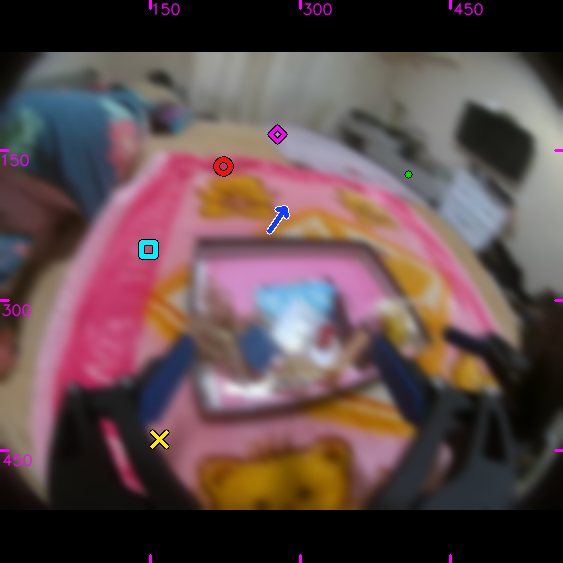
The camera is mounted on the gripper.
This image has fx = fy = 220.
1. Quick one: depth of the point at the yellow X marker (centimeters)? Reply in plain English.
14 centimeters or so.
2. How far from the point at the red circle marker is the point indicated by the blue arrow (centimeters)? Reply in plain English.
25 centimeters
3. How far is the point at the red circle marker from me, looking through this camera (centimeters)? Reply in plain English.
The camera is 55 centimeters from the point at the red circle marker.
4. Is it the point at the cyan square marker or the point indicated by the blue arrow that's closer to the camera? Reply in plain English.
That's the point at the cyan square marker.
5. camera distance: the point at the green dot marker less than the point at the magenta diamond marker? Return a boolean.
False
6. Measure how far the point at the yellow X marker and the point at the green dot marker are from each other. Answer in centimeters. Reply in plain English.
That's roughly 224 centimeters.
